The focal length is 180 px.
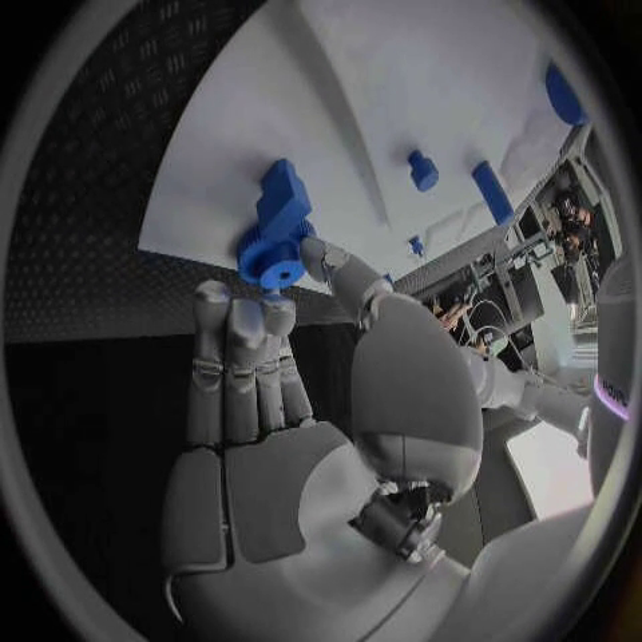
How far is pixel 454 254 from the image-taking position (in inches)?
13.78

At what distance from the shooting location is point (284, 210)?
67 mm

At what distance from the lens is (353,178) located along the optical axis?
3.74 inches

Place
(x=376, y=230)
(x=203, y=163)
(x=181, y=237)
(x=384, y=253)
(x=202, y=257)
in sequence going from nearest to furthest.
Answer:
(x=203, y=163) < (x=181, y=237) < (x=202, y=257) < (x=376, y=230) < (x=384, y=253)

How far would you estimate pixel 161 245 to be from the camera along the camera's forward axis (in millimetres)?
81

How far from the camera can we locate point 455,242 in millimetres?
257

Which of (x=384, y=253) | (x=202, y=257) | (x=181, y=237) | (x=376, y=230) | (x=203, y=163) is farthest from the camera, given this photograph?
(x=384, y=253)

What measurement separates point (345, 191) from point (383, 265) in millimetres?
166

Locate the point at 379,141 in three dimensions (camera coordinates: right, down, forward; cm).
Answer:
(2.9, -6.5, 6.3)

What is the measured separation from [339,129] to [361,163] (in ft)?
0.087

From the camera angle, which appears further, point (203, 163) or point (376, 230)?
point (376, 230)

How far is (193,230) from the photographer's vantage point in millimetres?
85

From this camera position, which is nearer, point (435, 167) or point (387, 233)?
point (435, 167)

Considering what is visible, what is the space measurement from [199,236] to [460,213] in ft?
0.856

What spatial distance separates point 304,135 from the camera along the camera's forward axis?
0.210 ft

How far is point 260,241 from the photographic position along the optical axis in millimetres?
105

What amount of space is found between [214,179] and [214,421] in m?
0.091

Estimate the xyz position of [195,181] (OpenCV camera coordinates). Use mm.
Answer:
(-55, -51, 62)

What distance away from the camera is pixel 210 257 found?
11.1cm

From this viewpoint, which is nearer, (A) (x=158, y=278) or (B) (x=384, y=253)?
(A) (x=158, y=278)

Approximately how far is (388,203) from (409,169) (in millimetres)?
26

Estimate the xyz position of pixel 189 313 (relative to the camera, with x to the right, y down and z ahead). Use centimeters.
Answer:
(-13.8, -0.6, 16.8)
